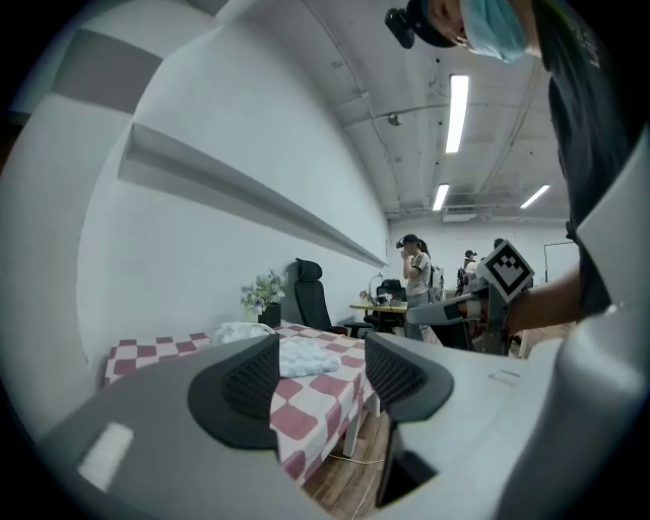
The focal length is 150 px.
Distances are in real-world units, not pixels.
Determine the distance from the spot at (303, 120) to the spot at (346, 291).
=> about 194.6 cm
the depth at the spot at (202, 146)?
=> about 43.3 cm
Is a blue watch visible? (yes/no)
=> no
